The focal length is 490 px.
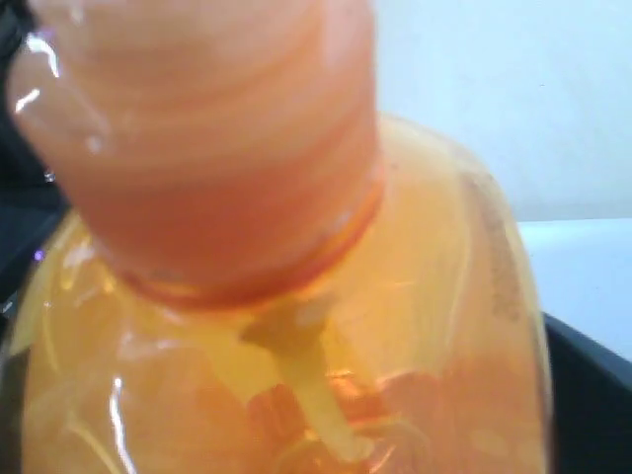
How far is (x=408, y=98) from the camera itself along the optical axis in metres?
0.422

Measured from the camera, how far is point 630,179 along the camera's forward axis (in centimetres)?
33.2

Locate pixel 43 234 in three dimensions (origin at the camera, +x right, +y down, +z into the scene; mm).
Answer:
(-194, 13, 353)

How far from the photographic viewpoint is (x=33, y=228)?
35.3cm

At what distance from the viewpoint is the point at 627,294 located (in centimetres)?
27.3

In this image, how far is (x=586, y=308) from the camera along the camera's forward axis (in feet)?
0.885

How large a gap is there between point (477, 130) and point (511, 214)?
0.298 feet

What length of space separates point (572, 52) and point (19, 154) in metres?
0.467

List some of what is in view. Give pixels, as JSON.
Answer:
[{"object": "bottle", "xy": [297, 295]}]

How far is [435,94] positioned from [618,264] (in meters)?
0.204

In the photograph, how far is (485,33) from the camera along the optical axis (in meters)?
0.481

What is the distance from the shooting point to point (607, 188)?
0.328 metres

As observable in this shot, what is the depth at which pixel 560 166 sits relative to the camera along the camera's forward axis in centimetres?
34.7

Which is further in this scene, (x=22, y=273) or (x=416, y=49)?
(x=416, y=49)

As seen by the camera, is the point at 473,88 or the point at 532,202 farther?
the point at 473,88

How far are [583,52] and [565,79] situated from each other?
0.049 meters

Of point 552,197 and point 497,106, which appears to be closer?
point 552,197

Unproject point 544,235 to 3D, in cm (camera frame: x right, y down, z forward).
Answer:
(14.3, 1.2, 30.5)
